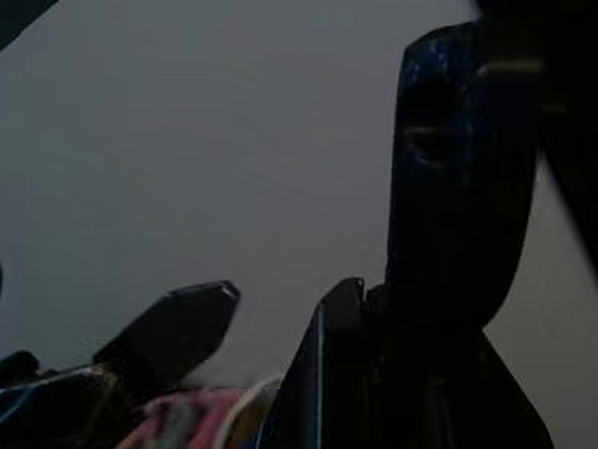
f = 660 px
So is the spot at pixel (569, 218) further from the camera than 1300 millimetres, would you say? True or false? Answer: False
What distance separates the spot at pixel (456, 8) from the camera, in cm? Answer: 60.7 centimetres
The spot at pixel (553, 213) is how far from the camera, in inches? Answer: 27.9 inches
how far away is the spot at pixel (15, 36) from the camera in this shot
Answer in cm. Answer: 88.8 centimetres
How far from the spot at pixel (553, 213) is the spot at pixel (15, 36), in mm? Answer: 724 millimetres
